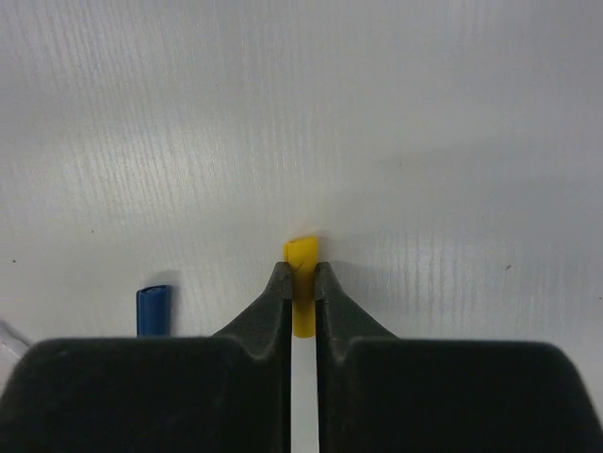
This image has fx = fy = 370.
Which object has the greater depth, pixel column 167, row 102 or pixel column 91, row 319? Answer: I think pixel column 91, row 319.
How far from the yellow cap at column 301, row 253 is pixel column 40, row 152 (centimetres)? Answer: Roughly 11.0 cm in a straight line.
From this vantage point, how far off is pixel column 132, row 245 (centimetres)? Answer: The depth is 15.2 cm.
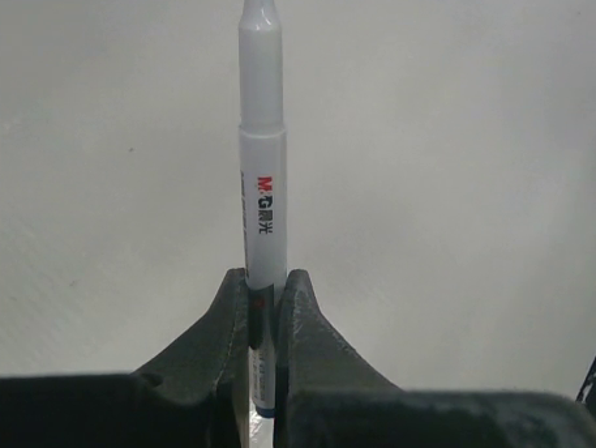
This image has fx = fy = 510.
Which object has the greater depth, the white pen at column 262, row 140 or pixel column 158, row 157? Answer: I think pixel column 158, row 157.
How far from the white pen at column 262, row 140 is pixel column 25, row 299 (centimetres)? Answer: Roughly 17.0 cm in a straight line.
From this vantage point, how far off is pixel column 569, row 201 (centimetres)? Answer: The depth is 37.9 cm.
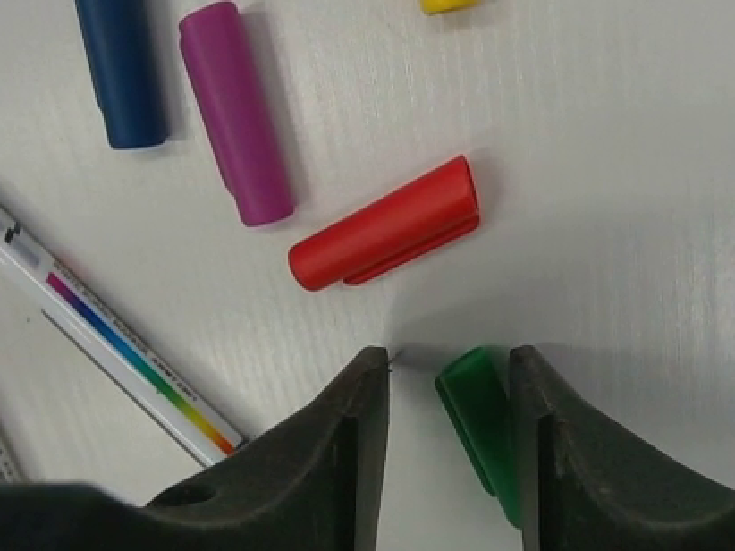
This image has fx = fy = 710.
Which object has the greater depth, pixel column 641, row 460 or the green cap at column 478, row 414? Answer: I think the green cap at column 478, row 414.
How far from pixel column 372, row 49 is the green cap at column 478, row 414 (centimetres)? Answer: Roughly 7.7 cm in a straight line.
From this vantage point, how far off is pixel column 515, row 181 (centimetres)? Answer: The depth is 13.6 cm.
